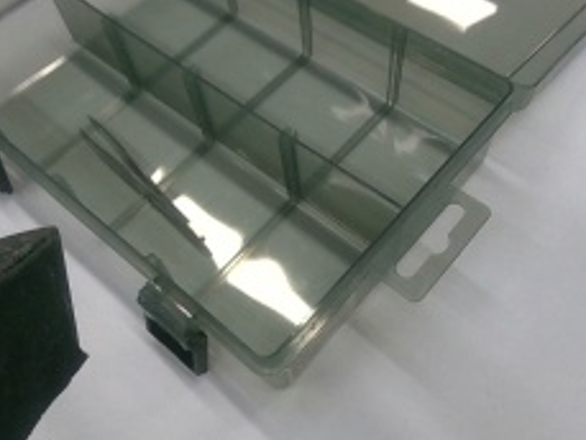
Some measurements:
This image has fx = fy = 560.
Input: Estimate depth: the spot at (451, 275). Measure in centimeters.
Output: The depth is 20.5 cm.
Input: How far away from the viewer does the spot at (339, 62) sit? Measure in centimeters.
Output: 25.3 cm.
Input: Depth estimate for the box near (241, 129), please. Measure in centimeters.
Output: 21.5 cm from the camera.
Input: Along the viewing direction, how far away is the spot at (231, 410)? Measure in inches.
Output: It's roughly 7.3 in from the lens.
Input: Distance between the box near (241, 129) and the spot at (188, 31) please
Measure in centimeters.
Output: Close to 9.3 cm.
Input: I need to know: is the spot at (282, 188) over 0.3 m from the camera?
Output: No.
